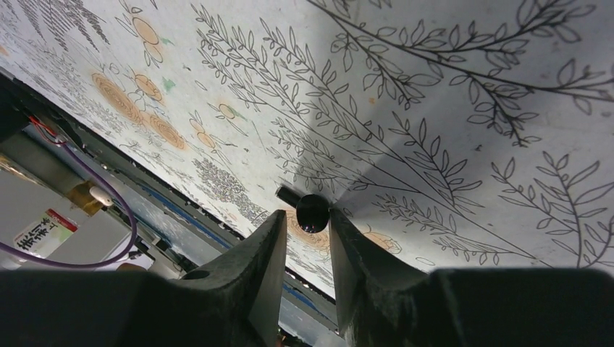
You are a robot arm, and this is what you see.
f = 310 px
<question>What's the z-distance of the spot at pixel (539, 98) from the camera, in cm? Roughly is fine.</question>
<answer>about 6cm</answer>
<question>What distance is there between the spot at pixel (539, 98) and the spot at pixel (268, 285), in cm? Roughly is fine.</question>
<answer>about 8cm</answer>
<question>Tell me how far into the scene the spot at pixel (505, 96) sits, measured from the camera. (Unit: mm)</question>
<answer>about 65mm</answer>
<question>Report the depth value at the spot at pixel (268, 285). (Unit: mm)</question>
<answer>about 88mm</answer>
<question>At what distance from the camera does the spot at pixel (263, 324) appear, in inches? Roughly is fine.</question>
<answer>about 3in</answer>
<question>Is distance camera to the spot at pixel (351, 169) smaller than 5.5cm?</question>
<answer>no</answer>
